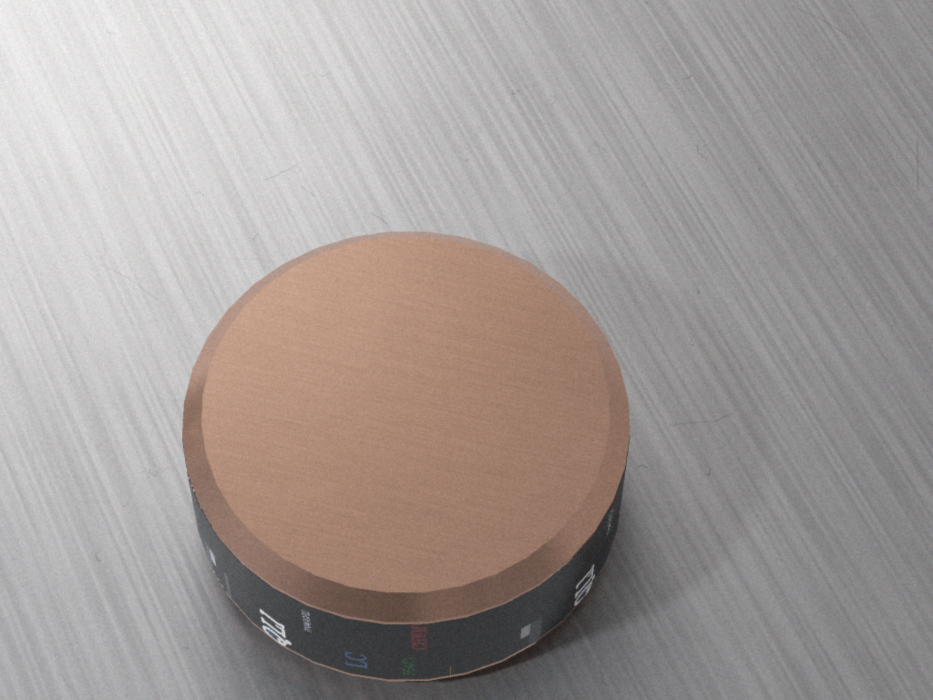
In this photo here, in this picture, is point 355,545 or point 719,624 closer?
point 355,545

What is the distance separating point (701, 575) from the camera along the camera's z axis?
1.573ft

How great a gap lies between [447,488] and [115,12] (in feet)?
0.533

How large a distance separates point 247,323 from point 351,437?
0.032 m

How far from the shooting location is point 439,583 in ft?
1.442

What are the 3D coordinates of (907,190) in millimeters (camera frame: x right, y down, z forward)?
(95, -35, 527)

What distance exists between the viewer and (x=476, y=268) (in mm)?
474

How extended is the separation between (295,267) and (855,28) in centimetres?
15.3

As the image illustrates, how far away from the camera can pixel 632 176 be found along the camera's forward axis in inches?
20.80

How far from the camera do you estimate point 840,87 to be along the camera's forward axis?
0.541 meters

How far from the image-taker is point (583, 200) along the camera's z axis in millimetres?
525

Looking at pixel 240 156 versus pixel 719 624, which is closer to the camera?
pixel 719 624

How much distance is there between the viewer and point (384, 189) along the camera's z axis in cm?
52.6

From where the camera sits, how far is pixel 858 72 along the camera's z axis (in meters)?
0.543

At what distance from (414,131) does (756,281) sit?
8.2 cm

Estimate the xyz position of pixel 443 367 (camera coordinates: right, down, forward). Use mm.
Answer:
(-4, 3, 463)

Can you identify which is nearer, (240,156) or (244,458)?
(244,458)
